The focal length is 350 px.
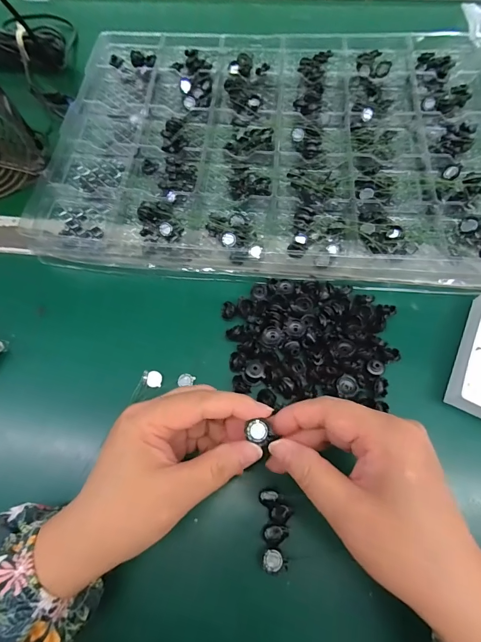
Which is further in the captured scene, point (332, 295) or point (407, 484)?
point (332, 295)

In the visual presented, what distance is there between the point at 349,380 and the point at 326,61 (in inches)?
14.40

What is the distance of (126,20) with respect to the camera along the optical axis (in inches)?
19.67

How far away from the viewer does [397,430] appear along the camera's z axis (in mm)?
171

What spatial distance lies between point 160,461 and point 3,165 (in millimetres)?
344

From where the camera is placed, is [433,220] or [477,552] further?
[433,220]

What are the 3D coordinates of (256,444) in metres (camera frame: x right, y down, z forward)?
(0.009, 0.070, 0.200)

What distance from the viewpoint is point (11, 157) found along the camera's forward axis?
351mm

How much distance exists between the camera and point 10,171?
1.205 ft

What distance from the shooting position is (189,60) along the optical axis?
41.1 centimetres

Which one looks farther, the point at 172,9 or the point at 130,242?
the point at 172,9

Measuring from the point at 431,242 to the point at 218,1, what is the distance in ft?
1.611

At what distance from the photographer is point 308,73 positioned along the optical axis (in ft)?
1.313

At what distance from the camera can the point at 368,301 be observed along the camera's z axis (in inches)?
11.79

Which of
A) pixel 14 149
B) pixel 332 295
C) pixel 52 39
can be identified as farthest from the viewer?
pixel 52 39

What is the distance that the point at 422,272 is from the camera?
309 mm

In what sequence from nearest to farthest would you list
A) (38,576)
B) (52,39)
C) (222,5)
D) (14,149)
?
(38,576) < (14,149) < (52,39) < (222,5)

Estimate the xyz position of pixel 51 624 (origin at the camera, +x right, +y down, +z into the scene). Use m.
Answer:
(-0.098, 0.157, 0.181)

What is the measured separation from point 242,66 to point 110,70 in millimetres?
157

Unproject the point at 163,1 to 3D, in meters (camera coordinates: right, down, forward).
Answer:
(-0.113, -0.468, 0.514)

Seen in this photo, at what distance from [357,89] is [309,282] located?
0.817ft

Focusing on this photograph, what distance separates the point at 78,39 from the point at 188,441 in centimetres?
56.9

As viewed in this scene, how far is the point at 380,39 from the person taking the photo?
15.74 inches
